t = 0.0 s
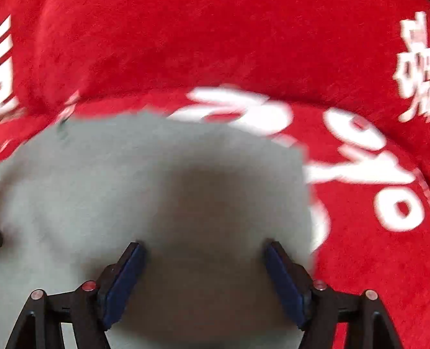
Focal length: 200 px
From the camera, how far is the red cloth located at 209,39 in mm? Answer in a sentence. It's 187 millimeters away.
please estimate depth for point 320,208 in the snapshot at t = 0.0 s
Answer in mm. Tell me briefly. About 136 millimeters from the camera.
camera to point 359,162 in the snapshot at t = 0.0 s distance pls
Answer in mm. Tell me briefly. Looks like 185 millimeters.
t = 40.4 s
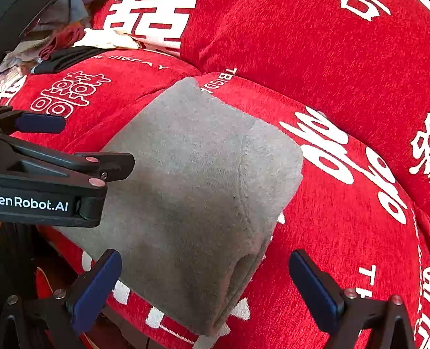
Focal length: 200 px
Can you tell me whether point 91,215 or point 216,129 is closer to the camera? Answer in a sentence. Point 91,215 is in front.
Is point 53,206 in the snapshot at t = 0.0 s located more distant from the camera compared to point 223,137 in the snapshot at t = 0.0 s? No.
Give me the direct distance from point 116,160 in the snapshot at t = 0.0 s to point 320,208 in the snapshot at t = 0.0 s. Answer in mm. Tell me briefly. roughly 165 millimeters
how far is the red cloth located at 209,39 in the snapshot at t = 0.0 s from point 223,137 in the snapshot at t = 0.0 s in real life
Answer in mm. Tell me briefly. Roughly 124 millimeters.
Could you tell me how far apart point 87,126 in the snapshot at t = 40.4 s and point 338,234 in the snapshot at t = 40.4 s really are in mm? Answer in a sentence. My estimate is 435 millimeters.
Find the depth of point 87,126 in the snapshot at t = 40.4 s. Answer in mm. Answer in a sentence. I'd estimate 299 millimeters.
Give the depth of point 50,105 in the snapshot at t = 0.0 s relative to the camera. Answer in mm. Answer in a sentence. The depth is 259 millimeters.
